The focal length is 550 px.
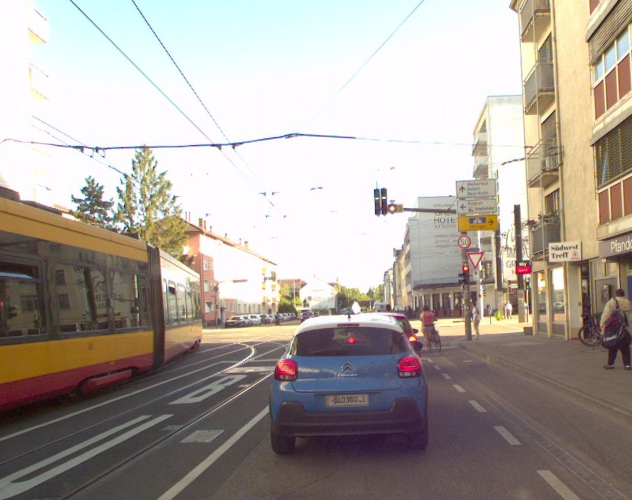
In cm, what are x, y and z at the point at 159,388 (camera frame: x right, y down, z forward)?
(-317, 291, 1203)

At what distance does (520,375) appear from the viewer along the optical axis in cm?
1122

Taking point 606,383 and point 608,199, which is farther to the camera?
point 608,199

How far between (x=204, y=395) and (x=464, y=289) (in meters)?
60.2

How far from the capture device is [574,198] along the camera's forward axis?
17.1m

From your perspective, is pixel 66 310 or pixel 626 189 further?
pixel 626 189

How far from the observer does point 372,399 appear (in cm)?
545

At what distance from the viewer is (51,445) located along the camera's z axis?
717 centimetres

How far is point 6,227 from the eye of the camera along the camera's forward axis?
8818 millimetres

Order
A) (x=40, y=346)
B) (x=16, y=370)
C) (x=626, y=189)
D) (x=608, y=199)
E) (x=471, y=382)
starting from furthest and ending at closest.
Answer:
(x=608, y=199) → (x=626, y=189) → (x=471, y=382) → (x=40, y=346) → (x=16, y=370)

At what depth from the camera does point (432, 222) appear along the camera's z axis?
240ft

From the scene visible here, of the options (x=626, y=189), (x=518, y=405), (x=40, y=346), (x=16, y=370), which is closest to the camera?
(x=518, y=405)

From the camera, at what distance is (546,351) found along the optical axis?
1444 centimetres

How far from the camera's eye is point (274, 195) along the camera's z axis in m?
19.1

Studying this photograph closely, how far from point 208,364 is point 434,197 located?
2401 inches

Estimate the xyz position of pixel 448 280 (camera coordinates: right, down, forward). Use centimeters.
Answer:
(1816, 410, 7224)

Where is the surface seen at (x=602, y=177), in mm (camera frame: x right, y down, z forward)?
(7546, -1893, 13745)

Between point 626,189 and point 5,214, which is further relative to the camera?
point 626,189

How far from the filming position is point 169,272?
1587 centimetres

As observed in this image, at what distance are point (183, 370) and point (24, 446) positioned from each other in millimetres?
8416

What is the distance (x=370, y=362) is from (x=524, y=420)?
2.81m

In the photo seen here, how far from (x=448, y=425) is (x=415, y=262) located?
67.4 meters

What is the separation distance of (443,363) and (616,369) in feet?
19.0
